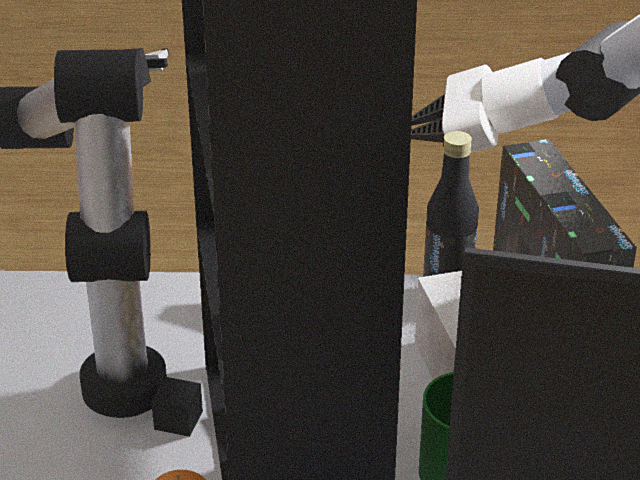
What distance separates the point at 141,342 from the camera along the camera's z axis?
1417 mm

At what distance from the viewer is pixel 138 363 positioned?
142.4 centimetres

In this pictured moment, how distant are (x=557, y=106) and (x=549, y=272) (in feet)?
2.019

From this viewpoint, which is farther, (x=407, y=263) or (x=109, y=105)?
(x=407, y=263)

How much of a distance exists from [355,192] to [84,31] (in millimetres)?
3211

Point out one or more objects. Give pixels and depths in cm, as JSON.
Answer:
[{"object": "cube", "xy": [177, 406], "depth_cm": 139.0}]

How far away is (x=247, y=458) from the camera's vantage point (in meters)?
1.181

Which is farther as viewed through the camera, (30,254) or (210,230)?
(30,254)

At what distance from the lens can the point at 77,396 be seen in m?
1.463

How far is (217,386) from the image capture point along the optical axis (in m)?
1.468

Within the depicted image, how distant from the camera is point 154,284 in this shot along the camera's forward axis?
163.3cm

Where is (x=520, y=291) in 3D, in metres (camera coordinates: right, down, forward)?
(0.144, 0.037, 0.950)

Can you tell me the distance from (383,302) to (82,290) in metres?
0.623

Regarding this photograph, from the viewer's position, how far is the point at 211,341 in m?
1.477

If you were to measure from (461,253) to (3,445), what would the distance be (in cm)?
55.4

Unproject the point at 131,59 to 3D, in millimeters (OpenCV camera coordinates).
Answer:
(-183, -176, 1282)

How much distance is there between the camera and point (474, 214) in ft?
4.950

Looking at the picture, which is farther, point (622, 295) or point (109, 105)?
point (109, 105)
